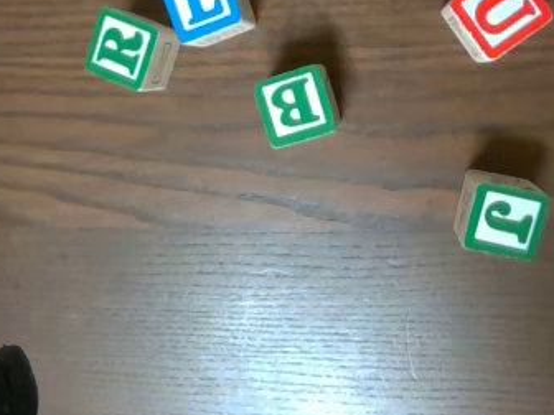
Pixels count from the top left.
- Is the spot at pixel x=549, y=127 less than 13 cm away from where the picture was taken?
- Nope
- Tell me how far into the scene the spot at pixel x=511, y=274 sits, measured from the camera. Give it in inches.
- The camera is 10.2 in from the spot at pixel x=511, y=274.
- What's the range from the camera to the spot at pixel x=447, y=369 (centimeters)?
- 27.8 cm.
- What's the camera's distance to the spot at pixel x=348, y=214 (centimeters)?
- It's 26.8 cm away.
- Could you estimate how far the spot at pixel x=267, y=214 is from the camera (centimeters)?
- Depth: 27.5 cm.
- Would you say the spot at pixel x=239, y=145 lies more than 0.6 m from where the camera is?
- Nope
